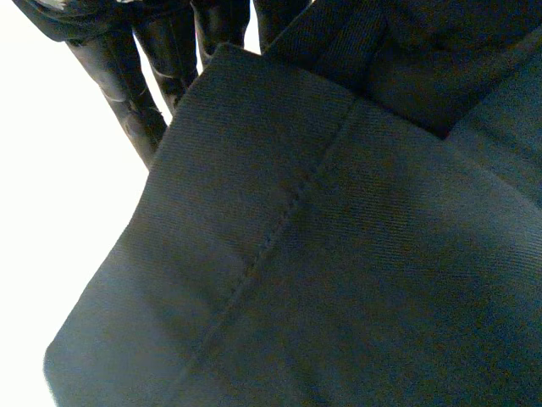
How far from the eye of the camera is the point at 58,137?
52.2 centimetres

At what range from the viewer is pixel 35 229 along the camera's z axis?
514 mm

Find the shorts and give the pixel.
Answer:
(339, 255)

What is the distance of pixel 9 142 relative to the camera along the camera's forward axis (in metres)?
0.484

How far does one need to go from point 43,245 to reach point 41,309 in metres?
0.162

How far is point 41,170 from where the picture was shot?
0.517 m

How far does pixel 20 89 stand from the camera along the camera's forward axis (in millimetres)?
473

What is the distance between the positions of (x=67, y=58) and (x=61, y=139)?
123 millimetres

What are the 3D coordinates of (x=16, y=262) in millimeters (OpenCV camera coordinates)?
(-347, 76, 448)

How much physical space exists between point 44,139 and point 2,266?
19.7 centimetres

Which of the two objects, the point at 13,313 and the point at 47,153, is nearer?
the point at 13,313

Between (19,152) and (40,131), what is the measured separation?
0.141 ft

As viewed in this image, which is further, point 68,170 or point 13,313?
point 68,170

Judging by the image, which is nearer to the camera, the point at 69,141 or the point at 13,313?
the point at 13,313

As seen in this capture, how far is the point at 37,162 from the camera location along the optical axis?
513mm

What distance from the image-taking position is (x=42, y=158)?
20.36 inches

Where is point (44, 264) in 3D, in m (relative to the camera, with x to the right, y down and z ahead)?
(-0.286, 0.073, 0.415)

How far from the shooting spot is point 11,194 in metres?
0.498
